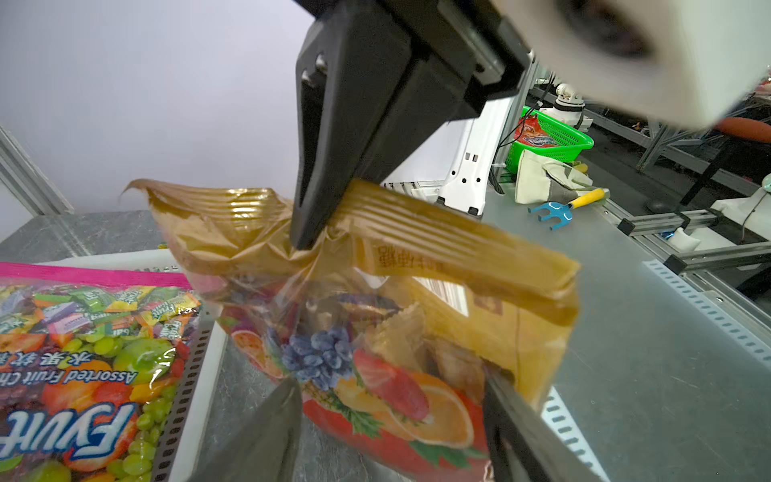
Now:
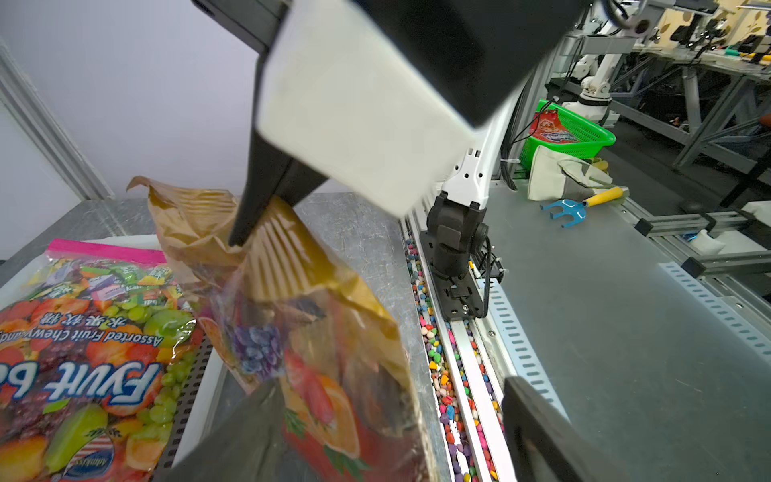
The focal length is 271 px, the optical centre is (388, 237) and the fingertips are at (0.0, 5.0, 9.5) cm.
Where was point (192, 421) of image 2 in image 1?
[179, 459]
